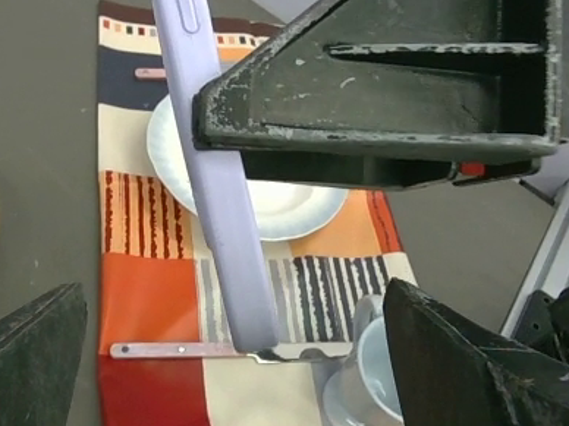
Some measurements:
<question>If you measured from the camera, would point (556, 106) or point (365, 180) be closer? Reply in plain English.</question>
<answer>Pretty sure it's point (556, 106).</answer>
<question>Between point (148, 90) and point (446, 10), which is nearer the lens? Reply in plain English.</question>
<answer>Closer: point (446, 10)</answer>
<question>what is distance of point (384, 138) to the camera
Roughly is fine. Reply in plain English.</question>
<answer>Its depth is about 137 mm.</answer>
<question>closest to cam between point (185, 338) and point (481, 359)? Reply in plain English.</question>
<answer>Going with point (481, 359).</answer>
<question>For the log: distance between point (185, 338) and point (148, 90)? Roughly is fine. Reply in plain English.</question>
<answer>That's roughly 296 mm.</answer>
